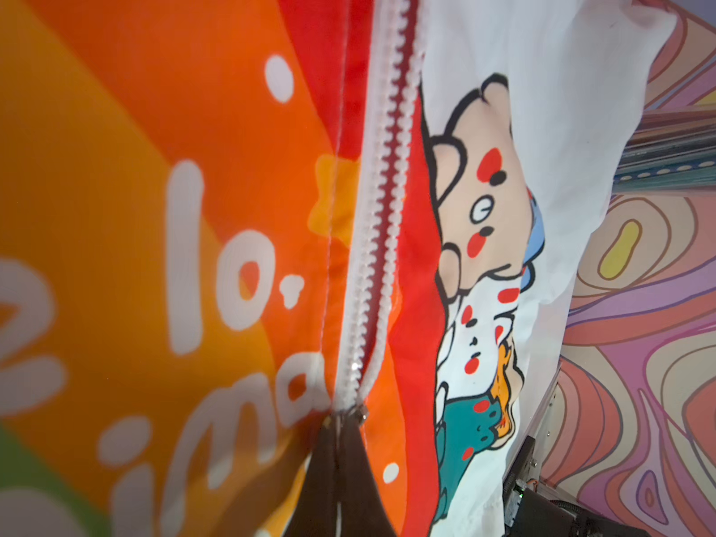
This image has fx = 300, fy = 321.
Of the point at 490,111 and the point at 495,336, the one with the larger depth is the point at 495,336.
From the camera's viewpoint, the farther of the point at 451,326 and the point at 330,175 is the point at 451,326.
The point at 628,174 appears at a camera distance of 35.8 centimetres.
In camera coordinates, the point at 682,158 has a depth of 32.8 centimetres.
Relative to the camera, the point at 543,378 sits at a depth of 46.5 centimetres.
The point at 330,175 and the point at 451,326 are 9.4 centimetres apart.
